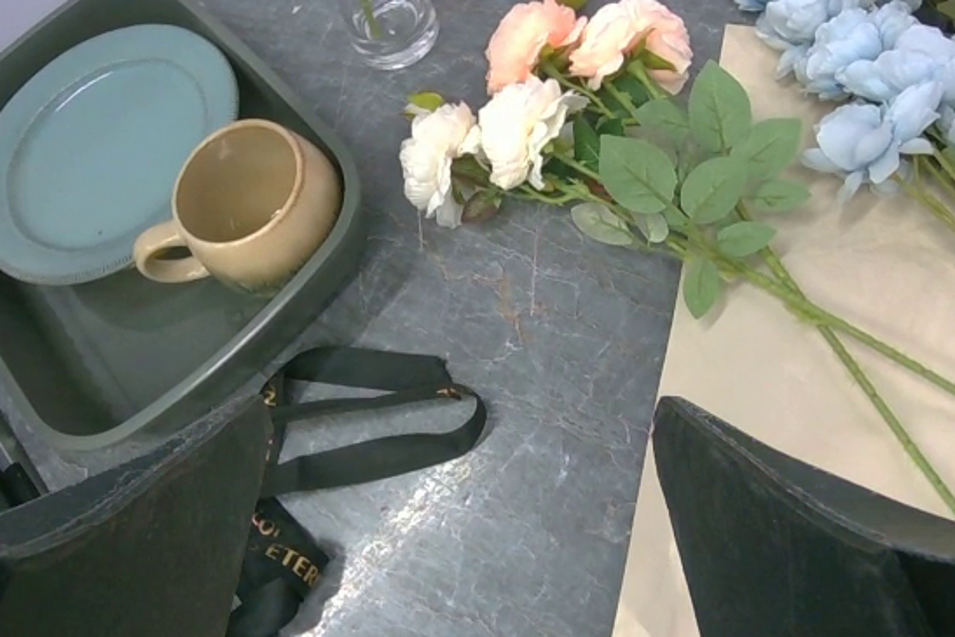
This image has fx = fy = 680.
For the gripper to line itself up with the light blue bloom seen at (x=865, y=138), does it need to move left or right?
Right
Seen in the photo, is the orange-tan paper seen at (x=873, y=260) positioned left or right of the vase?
Right
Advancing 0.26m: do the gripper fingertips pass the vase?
Nope
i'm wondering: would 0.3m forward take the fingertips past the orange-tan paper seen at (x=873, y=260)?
Yep
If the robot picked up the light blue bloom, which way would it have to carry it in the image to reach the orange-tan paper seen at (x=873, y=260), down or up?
Down
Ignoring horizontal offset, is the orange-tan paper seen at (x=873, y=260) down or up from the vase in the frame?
Down
